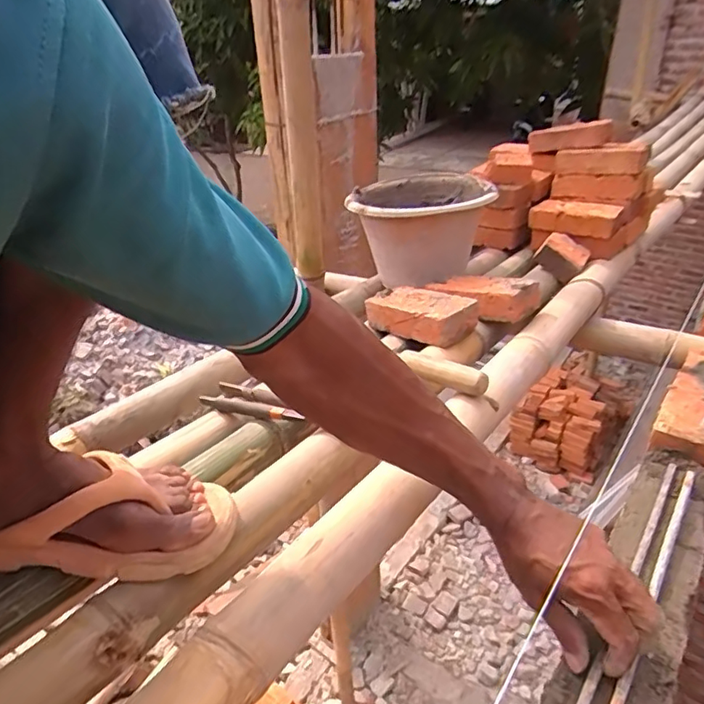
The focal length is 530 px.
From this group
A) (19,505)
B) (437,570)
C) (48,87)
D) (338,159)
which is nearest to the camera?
(48,87)

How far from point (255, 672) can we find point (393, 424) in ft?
0.64

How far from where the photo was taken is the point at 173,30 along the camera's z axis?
364 millimetres

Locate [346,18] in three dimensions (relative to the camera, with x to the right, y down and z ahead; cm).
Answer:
(-1.5, -90.1, 144.3)

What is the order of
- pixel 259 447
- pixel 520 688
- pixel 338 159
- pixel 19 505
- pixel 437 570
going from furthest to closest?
pixel 437 570 → pixel 520 688 → pixel 338 159 → pixel 259 447 → pixel 19 505

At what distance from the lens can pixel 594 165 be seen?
103.5 cm

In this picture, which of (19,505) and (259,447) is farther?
(259,447)

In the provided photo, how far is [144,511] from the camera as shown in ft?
1.42

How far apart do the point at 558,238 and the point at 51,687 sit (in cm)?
95.1

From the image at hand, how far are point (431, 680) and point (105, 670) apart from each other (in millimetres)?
2284

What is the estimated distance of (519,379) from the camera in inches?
26.53

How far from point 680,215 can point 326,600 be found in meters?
1.33

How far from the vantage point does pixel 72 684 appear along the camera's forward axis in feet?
1.22

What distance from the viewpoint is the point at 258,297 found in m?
0.31

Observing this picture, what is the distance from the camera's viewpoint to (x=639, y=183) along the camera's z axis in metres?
0.99

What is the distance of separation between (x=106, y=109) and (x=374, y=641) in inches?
102.49

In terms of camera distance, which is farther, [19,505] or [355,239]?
[355,239]

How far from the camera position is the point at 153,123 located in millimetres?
243

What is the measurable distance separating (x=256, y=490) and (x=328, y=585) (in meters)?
0.12

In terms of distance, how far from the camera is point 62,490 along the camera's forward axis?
423 mm

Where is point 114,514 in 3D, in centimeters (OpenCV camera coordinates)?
(-19.1, 13.1, 42.8)

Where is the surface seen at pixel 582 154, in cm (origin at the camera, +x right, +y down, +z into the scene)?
(44.7, -38.3, 103.5)

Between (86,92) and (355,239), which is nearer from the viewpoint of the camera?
(86,92)
